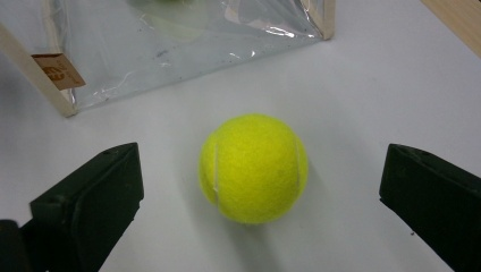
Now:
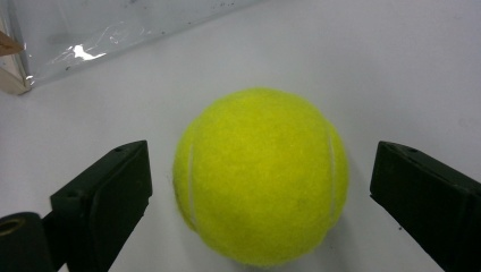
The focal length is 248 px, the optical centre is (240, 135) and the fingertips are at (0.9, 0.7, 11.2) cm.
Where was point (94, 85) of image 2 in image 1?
[128, 112]
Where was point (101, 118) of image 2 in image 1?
[132, 136]
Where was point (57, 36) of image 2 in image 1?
[100, 76]
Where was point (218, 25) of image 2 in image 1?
[221, 74]
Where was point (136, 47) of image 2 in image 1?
[160, 87]
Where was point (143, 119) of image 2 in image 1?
[166, 137]
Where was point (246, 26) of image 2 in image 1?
[242, 76]
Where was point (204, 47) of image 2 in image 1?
[211, 88]
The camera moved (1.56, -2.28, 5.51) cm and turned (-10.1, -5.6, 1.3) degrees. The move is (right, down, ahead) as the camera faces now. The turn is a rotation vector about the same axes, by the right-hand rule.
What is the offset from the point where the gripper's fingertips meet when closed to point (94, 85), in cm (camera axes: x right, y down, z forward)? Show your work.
In image 1: (128, 112)
Lens distortion: small
Corrected for the turn = (128, 112) rotated by (10.1, 5.6, -1.3) degrees = (152, 71)
Parallax in x = 152 - 94 = 58 px
Pixels from centre = 152 - 240 = -88 px
Depth = (focal length * move right - pixels from centre * move ahead) / parallax = (248 * 1.56 - (-88) * 5.51) / 58 = (386.88 - (-484.88)) / 58 = 871.76 / 58 = 15.0 cm
Right of the camera = (x - centre x) * depth / focal length = (94 - 240) * 15.0 / 248 = -8.8 cm
Down from the camera = (y - centre y) * depth / focal length = (85 - 135) * 15.0 / 248 = -3.0 cm
Offset = (right, down, depth) - fingertips = (-8.8, -3.0, 15.0) - (0.9, 0.7, 11.2) = (-9.7, -3.7, 3.8) cm
Would closing now pinch that exact spot? no
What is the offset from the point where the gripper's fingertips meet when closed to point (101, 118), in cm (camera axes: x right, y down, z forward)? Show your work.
In image 1: (132, 136)
Lens distortion: small
Corrected for the turn = (132, 136) rotated by (10.1, 5.6, -1.3) degrees = (158, 95)
Parallax in x = 158 - 101 = 57 px
Pixels from centre = 158 - 240 = -82 px
Depth = (focal length * move right - pixels from centre * move ahead) / parallax = (248 * 1.56 - (-82) * 5.51) / 57 = (386.88 - (-451.82)) / 57 = 838.7 / 57 = 14.7 cm
Right of the camera = (x - centre x) * depth / focal length = (101 - 240) * 14.7 / 248 = -8.2 cm
Down from the camera = (y - centre y) * depth / focal length = (118 - 135) * 14.7 / 248 = -1.0 cm
Offset = (right, down, depth) - fingertips = (-8.2, -1.0, 14.7) - (0.9, 0.7, 11.2) = (-9.1, -1.7, 3.5) cm
Would closing now pinch that exact spot? no
